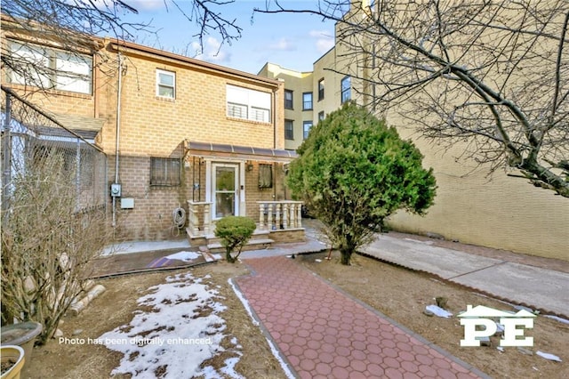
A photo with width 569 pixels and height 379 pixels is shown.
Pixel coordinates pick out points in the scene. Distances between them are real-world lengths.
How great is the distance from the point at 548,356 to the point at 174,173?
9.76 metres

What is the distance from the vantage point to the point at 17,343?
2.24m

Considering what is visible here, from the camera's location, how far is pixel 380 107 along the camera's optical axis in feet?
11.1

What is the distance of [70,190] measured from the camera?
3309 mm

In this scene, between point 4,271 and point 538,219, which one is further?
point 538,219

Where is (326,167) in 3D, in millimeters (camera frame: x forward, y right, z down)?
(5332, 912, -470)

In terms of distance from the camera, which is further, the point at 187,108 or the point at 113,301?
the point at 187,108

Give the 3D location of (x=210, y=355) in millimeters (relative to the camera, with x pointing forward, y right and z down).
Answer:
(2727, -820, 1831)

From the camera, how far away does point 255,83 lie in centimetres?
1080

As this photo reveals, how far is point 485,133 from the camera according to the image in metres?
2.98

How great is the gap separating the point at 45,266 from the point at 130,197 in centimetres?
610

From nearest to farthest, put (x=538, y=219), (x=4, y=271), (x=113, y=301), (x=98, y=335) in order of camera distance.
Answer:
(x=4, y=271)
(x=98, y=335)
(x=113, y=301)
(x=538, y=219)

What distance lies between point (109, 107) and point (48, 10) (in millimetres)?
6790

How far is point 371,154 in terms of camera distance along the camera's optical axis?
5.23m

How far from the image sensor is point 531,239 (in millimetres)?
7980

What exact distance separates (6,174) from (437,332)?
18.5ft

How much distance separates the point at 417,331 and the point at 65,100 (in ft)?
35.6

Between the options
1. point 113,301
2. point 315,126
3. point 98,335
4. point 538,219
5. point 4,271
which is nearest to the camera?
point 4,271

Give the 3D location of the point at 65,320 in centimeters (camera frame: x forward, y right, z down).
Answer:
(341, -303, 181)

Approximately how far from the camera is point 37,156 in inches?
126

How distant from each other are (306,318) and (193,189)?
6.97 metres

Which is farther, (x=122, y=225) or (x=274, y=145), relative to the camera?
(x=274, y=145)

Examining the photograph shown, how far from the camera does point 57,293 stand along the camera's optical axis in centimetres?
304
